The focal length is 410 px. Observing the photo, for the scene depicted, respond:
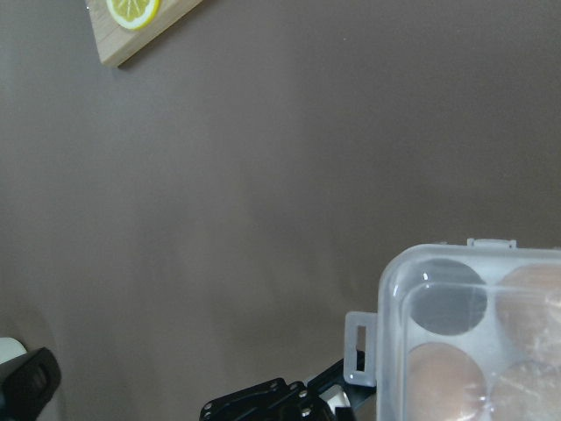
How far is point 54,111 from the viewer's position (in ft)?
1.492

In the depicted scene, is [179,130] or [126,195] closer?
[179,130]

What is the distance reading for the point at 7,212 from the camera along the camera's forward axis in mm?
520

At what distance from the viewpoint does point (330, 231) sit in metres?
0.277

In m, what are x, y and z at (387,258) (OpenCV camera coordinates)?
(0.067, 0.031, 0.257)

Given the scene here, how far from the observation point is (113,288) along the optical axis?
1.333ft

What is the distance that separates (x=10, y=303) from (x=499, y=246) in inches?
22.54

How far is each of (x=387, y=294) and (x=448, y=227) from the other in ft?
0.182

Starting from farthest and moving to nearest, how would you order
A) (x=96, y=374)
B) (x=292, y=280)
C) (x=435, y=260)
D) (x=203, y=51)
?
(x=96, y=374) > (x=203, y=51) > (x=292, y=280) > (x=435, y=260)

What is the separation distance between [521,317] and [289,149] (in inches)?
6.93

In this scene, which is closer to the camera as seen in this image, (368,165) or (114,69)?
(368,165)

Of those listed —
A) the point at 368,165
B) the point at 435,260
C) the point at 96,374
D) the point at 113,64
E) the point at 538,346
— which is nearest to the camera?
the point at 538,346

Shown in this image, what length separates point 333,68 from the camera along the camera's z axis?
273 millimetres

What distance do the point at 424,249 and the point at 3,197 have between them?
0.537m

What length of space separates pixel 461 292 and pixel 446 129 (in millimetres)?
94

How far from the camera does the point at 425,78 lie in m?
0.242

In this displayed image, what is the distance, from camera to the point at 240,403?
0.235m

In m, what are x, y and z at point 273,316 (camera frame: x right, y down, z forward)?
(-0.006, 0.080, 0.304)

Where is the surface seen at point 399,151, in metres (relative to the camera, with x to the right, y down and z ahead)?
(0.073, -0.036, 0.251)

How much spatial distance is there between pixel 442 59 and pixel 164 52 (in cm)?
23.8

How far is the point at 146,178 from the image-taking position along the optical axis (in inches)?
14.78

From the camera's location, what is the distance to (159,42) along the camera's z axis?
361mm

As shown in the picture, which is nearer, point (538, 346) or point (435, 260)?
point (538, 346)
